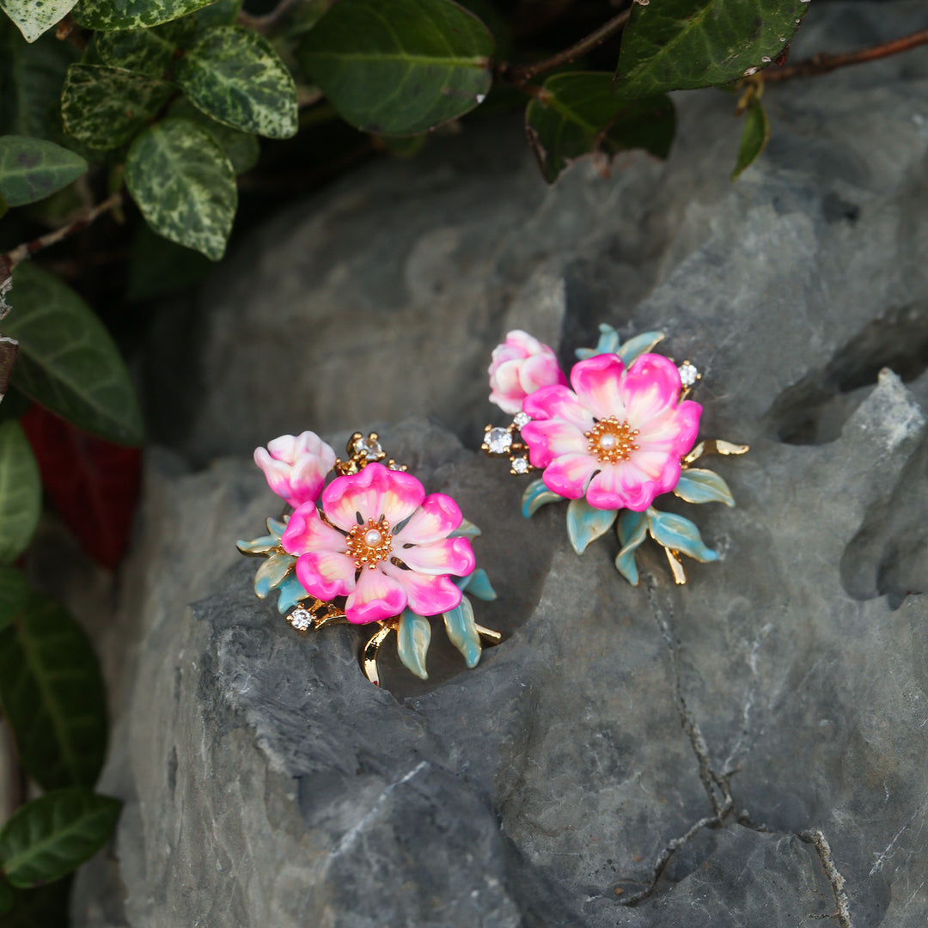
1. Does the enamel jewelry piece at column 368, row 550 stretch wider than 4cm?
no
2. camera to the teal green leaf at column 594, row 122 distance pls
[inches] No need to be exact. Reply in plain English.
In camera coordinates, the teal green leaf at column 594, row 122 has a depth of 8in.
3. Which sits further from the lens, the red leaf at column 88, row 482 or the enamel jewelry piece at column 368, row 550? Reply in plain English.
Seen from the camera, of the enamel jewelry piece at column 368, row 550 and the red leaf at column 88, row 482 the further one is the red leaf.
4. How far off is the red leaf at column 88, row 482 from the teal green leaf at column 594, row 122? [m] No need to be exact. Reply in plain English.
The teal green leaf at column 594, row 122 and the red leaf at column 88, row 482 sit about 0.10m from each other.
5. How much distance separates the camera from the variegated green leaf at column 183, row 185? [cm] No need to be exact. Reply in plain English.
Measured from the camera, the variegated green leaf at column 183, row 185 is 20cm away.
